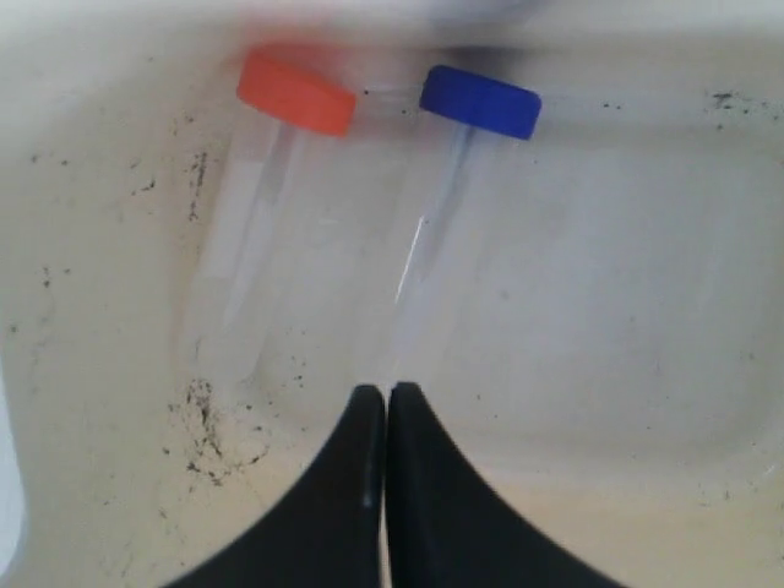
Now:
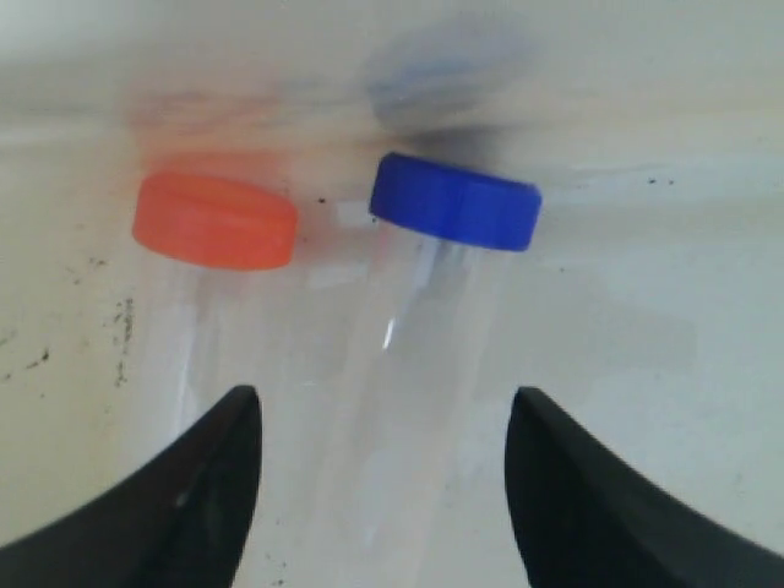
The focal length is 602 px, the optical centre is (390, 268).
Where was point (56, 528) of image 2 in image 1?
on the gripper
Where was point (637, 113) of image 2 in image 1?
[609, 53]
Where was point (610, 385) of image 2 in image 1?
[561, 250]
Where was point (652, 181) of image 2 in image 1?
[605, 105]
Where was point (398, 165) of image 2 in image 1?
[445, 72]
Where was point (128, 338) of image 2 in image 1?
[200, 184]
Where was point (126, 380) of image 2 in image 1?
[197, 216]
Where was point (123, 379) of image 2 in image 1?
[194, 215]
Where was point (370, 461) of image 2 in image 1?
[381, 294]
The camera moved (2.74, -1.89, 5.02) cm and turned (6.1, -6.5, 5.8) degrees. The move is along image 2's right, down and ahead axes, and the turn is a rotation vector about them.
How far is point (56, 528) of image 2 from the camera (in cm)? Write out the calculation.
Match in image 1: it moves with the camera, so can't triangulate
Estimated depth ~ 7.0 cm
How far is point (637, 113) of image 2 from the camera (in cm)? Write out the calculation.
Match in image 1: (609, 53)
Lens distortion: small
With the camera's turn undone = (609, 53) rotated by (-6.1, 6.5, -5.8) degrees = (660, 90)
Disparity in x = 660 - 637 = 23 px
Pixels from centre = 660 - 390 = 270 px
Depth = (focal length * move right - pixels from centre * move ahead) / disparity = (602 * 2.74 - 270 * 5.02) / 23 = (1649.48 - 1355.4) / 23 = 294.08 / 23 = 12.8 cm
